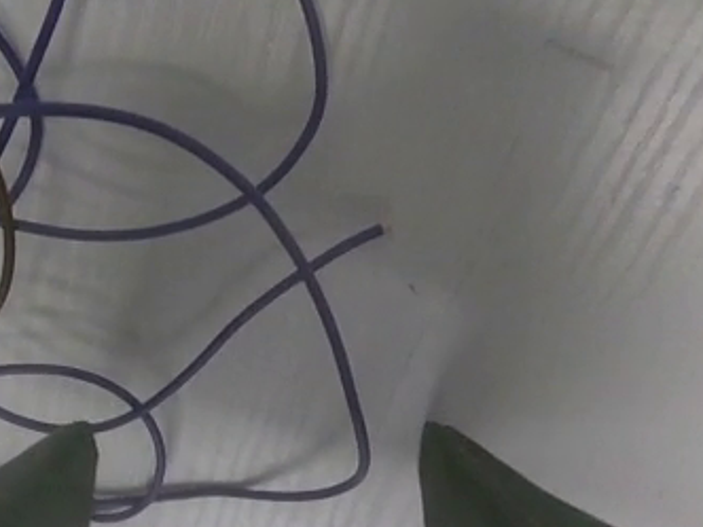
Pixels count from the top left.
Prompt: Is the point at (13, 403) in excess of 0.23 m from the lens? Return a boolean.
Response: false

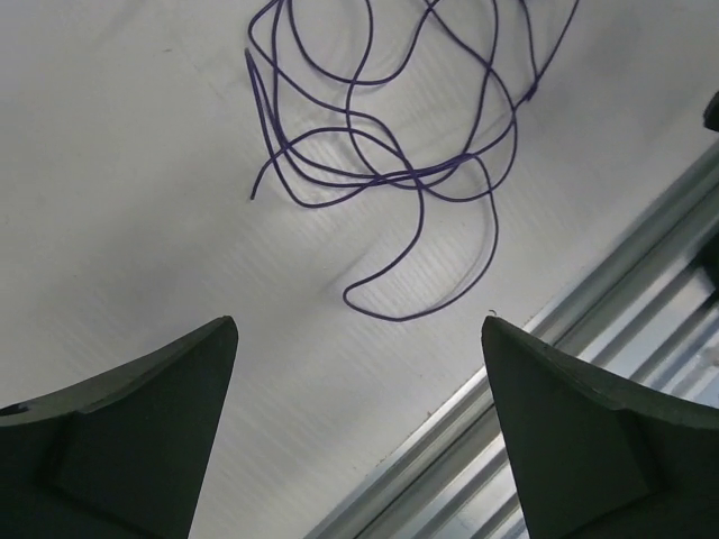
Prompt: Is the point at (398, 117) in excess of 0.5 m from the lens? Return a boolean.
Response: false

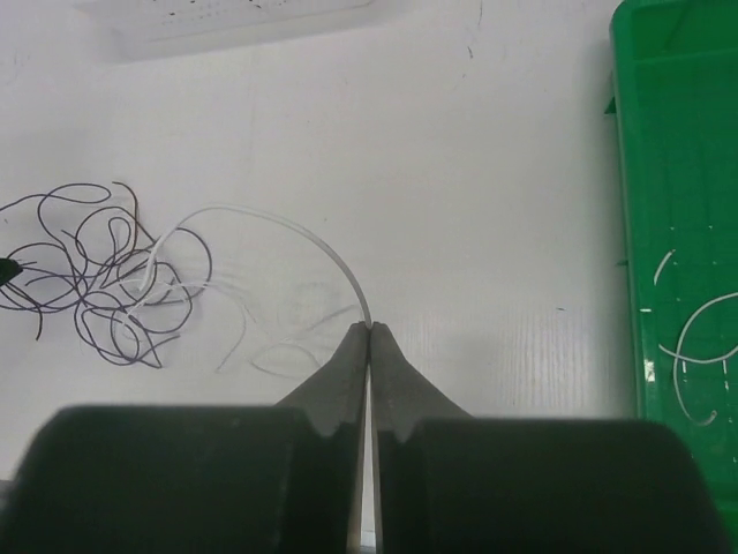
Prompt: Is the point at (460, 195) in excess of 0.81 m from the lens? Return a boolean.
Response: false

